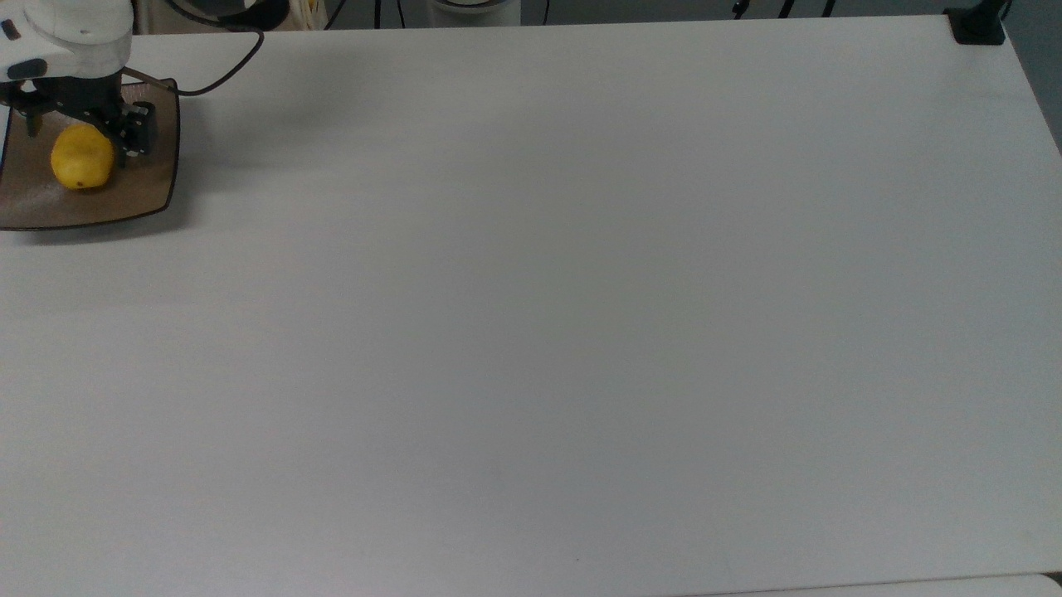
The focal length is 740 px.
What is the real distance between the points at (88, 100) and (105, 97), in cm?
1.6
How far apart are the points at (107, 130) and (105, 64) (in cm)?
12.0
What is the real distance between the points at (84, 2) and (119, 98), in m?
0.169
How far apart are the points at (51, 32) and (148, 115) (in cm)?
14.7
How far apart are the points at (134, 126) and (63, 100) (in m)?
0.072
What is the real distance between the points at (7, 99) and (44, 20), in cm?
18.5
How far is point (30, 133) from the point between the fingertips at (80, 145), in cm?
4.8
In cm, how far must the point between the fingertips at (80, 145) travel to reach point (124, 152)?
5.8
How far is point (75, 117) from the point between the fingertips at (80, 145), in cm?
6.6
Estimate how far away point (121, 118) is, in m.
0.809
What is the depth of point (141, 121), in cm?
77.9
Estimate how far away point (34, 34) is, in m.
0.652
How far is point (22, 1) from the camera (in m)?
0.642
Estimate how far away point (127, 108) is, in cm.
78.1
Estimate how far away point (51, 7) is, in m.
0.626
